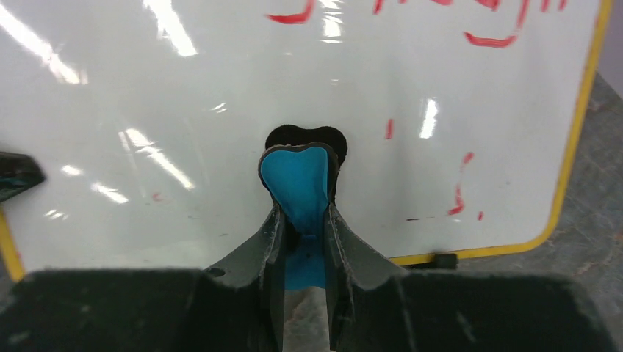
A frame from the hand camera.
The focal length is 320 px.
Seen from the camera, pixel x=392, y=141 lies at a depth of 16.6 cm.
Relative to the camera, the blue eraser seen at x=297, y=180 sits at a depth of 13.0 cm.
The depth of pixel x=611, y=101 minus the depth of pixel x=471, y=188 comes out to 10.6 cm.
